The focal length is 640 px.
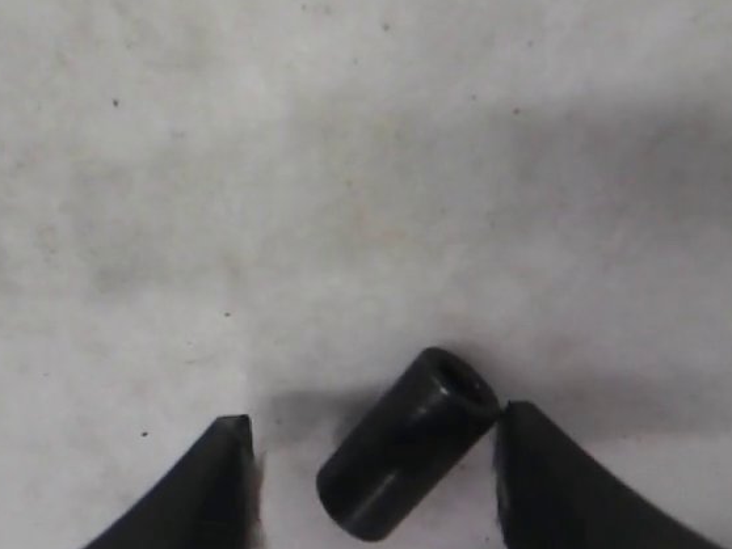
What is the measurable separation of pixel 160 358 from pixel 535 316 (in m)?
0.07

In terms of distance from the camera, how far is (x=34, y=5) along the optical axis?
10.7 centimetres

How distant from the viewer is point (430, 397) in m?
0.10

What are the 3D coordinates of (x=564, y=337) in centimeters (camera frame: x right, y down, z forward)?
(3.5, 1.1, 11.5)

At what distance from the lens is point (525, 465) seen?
0.10 meters

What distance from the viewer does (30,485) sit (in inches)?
5.53

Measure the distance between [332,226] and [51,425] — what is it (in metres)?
0.07

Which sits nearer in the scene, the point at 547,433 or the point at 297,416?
the point at 547,433

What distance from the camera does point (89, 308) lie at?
12.5 cm

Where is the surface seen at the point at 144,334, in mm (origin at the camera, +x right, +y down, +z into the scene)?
(-43, 12, 125)

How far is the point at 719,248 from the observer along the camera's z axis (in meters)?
0.11

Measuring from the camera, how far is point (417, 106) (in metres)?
0.10

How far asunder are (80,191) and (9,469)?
66 mm

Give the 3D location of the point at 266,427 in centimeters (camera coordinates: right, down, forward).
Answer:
(-2.0, 3.0, 12.9)

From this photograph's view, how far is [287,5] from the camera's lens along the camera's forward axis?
10.2 cm

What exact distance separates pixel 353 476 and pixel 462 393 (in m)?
0.02

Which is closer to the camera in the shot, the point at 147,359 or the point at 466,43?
the point at 466,43

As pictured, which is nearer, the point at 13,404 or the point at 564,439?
the point at 564,439

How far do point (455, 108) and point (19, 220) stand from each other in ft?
0.27

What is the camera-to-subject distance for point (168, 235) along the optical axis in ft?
0.39

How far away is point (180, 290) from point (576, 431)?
0.258 feet
